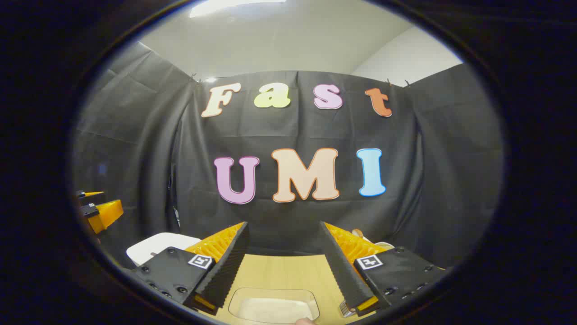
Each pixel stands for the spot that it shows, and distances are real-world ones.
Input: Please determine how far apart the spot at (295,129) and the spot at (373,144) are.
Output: 0.497 m
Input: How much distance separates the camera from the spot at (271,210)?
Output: 0.758 m
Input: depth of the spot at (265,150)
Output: 0.789 m
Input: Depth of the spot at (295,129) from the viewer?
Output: 0.807 m
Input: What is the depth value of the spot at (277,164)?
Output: 0.777 m
